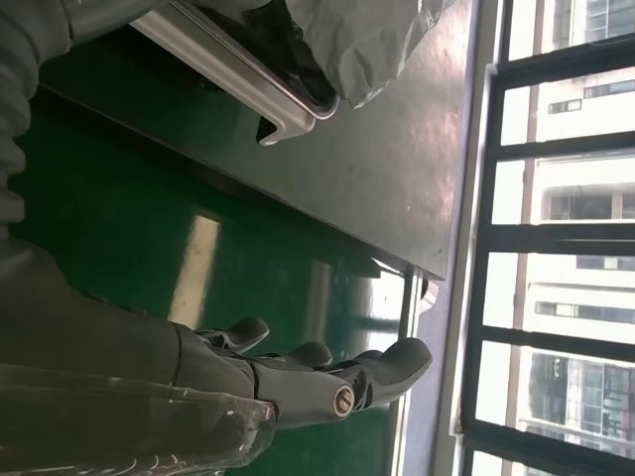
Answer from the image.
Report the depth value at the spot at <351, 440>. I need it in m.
0.53 m.
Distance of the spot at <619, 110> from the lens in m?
2.49 m.
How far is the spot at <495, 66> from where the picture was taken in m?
2.93 m.
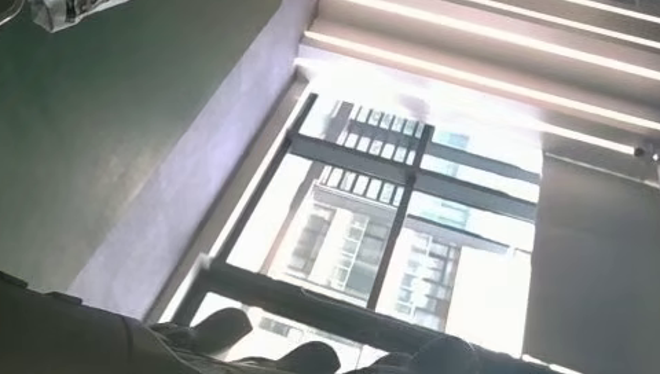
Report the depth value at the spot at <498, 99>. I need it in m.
3.60 m.
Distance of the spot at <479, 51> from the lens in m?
3.71 m.
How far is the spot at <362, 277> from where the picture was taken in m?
3.40 m.
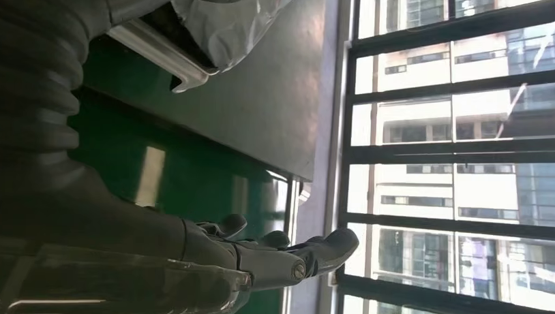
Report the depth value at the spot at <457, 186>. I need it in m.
2.44 m.
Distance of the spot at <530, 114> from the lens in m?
2.27 m.
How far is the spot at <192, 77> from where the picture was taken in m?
0.26 m.
